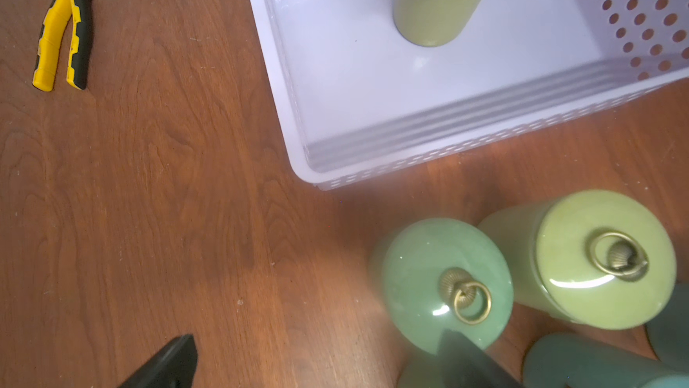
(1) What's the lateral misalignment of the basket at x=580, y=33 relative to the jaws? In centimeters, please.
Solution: Right 27.0 centimeters
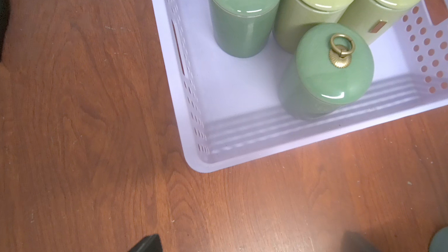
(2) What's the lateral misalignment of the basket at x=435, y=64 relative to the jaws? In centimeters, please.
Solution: Right 24.4 centimeters
